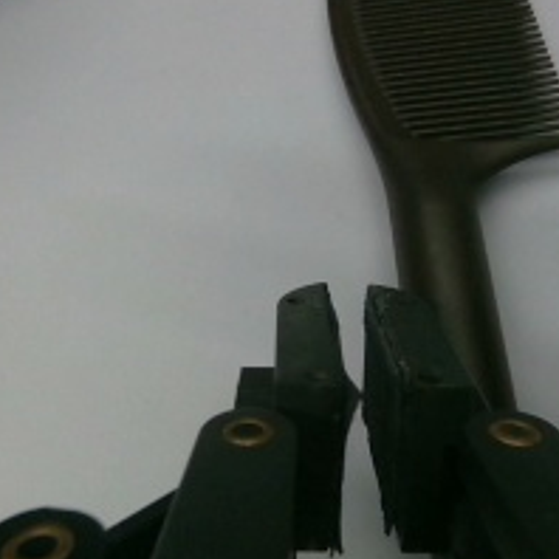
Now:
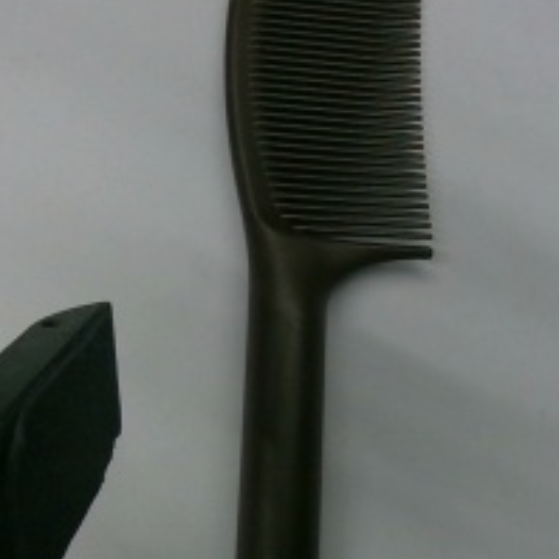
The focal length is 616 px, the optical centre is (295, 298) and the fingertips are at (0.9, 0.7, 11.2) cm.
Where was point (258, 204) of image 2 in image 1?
[384, 124]
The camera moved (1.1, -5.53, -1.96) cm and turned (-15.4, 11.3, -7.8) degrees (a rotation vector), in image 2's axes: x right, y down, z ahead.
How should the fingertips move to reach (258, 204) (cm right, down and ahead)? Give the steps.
Same point in image 1: (384, 124)
Lens distortion: small
With the camera's turn undone = (384, 124) rotated by (15.4, -11.3, 7.8) degrees = (302, -63)
Shift in y = -63 - 204 = -267 px
Pixels from centre = -63 - 298 = -361 px
Depth = (focal length × move down - pixels from centre × move ahead) / shift = (616 × (-5.53) - (-361) × (-1.96)) / (-267) = (-3406.48 - 707.56) / (-267) = -4114.04 / (-267) = 15.4 cm
Right of the camera = (x - centre x) × depth / focal length = (258 - 295) × 15.4 / 616 = -0.9 cm
Down from the camera = (y - centre y) × depth / focal length = (204 - 298) × 15.4 / 616 = -2.4 cm
From the fingertips = (right, down, depth) - fingertips = (-0.9, -2.4, 15.4) - (0.9, 0.7, 11.2) = (-1.8, -3.1, 4.2) cm
Between the fingers? no
